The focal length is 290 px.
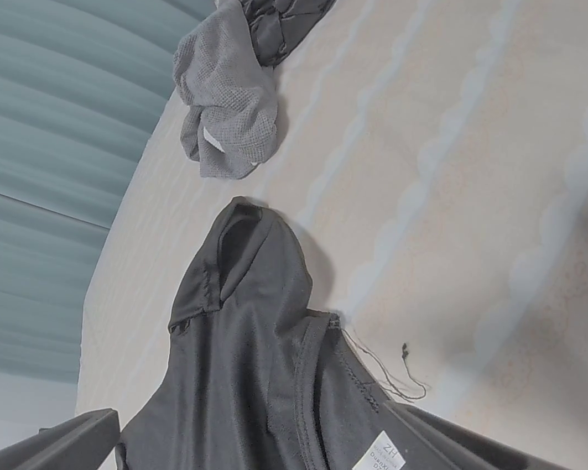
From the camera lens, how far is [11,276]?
1214 mm

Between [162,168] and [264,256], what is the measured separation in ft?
1.789

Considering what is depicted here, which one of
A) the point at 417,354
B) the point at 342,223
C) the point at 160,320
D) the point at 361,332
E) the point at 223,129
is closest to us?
the point at 417,354

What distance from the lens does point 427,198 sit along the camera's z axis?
162mm

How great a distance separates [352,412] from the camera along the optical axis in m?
0.144

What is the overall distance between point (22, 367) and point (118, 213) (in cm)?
187.7

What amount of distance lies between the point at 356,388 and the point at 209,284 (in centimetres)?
16.3

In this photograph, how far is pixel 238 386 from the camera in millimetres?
198

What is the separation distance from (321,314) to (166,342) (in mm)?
262

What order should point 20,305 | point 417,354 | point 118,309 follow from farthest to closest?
1. point 20,305
2. point 118,309
3. point 417,354

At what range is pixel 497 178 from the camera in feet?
0.446

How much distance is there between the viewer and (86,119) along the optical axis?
1.114 meters

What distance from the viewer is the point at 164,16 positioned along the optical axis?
3.506ft

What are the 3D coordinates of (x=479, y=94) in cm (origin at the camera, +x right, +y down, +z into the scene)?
(11.4, -8.6, 15.5)

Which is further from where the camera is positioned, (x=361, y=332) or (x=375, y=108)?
(x=375, y=108)

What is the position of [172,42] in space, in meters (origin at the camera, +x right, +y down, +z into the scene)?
(-0.528, -0.924, 1.143)

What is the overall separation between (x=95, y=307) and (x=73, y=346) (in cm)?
138.8

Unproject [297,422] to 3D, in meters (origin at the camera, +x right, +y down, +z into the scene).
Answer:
(0.006, 0.116, 0.158)

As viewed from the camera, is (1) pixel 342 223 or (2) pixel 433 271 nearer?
(2) pixel 433 271

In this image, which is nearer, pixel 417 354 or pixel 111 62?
pixel 417 354

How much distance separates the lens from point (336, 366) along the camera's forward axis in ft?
0.529

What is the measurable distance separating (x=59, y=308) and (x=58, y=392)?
94.9 centimetres

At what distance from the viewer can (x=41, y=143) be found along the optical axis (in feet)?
3.414
